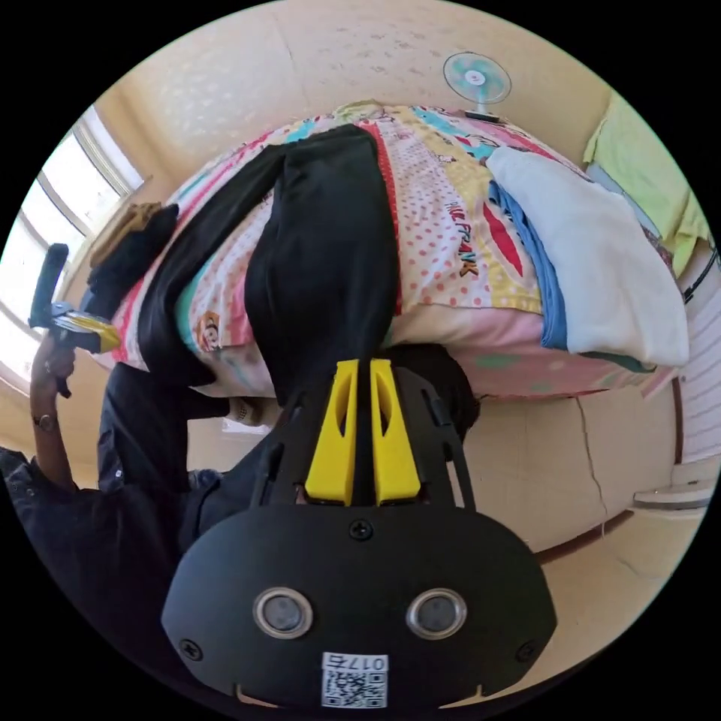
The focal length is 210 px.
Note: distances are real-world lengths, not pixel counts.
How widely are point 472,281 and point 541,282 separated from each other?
0.095 m

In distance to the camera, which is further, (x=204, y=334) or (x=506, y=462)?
(x=506, y=462)

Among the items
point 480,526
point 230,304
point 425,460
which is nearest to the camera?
point 480,526

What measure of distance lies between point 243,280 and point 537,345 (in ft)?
1.294

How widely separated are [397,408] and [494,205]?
390mm

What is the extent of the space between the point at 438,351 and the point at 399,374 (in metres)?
0.136

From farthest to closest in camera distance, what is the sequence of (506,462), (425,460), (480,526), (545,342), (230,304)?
(506,462) → (230,304) → (545,342) → (425,460) → (480,526)

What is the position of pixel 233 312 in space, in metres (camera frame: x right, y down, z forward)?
(-0.170, -0.075, 0.249)

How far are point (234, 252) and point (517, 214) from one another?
18.05 inches

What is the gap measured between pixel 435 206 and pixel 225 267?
34.1 centimetres

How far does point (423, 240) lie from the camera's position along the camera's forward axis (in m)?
0.224

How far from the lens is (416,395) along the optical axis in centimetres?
9.3

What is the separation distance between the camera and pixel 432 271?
207 mm

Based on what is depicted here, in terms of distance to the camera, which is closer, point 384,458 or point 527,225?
point 384,458

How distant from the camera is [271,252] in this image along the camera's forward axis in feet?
0.804

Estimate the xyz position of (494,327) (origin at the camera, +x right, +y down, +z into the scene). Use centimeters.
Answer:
(14.8, -4.5, 20.2)

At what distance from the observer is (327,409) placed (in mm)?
87

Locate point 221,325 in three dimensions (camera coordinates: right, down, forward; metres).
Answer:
(-0.192, -0.058, 0.250)

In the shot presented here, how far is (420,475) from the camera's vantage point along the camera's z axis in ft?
0.206

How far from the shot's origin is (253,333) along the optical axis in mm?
236

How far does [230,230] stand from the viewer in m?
0.325

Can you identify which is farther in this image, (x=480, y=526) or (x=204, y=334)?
(x=204, y=334)

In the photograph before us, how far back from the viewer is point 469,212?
23.5 centimetres
